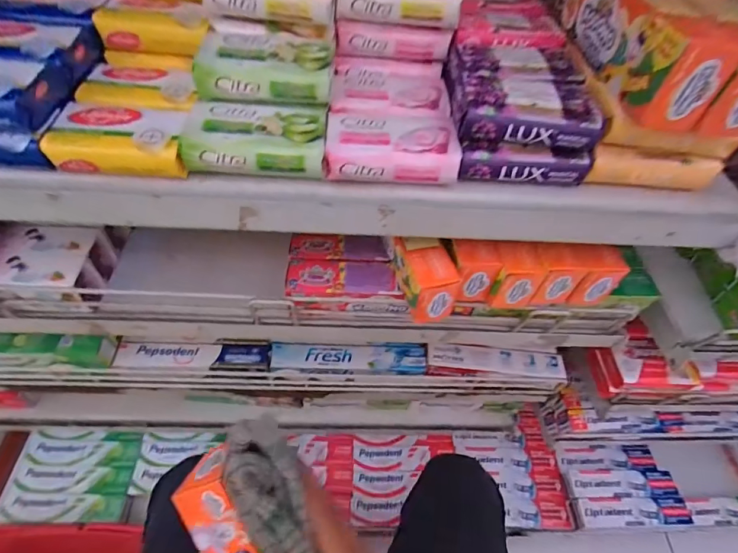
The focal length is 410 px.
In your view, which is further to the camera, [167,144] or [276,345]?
[276,345]

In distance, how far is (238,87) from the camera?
0.820 ft

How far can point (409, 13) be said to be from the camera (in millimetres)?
271

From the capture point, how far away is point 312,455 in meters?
0.807

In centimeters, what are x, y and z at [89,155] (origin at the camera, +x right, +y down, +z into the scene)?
(-16.1, -7.0, 23.7)

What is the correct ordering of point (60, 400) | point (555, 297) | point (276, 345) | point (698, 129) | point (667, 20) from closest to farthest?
point (667, 20)
point (698, 129)
point (555, 297)
point (276, 345)
point (60, 400)

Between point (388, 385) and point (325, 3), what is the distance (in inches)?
15.66

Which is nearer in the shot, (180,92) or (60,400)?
(180,92)

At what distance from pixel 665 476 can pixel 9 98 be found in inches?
42.24

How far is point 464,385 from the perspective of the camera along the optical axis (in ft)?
1.627

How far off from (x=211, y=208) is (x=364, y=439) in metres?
0.690

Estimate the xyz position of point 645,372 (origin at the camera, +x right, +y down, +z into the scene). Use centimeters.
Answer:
(31.7, 11.0, 47.2)

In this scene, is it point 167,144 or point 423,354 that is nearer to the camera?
point 167,144

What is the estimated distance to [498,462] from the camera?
32.30 inches

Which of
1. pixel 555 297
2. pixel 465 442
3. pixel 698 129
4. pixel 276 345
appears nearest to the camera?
pixel 698 129

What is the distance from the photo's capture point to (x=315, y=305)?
1.154 ft

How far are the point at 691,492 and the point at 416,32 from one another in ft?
3.759

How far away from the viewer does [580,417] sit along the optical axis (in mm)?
573

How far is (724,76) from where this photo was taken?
20.5cm

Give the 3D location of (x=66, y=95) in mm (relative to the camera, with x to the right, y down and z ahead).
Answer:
(-185, -111, 252)

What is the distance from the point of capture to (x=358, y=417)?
2.162ft

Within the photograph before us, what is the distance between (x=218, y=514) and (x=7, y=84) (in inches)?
10.63

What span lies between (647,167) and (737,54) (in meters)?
0.076
